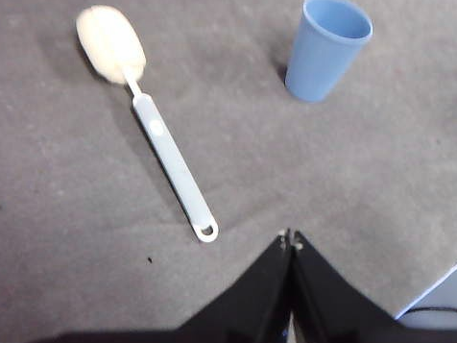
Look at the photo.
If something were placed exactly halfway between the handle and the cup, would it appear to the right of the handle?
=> yes
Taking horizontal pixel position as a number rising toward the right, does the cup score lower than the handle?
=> no
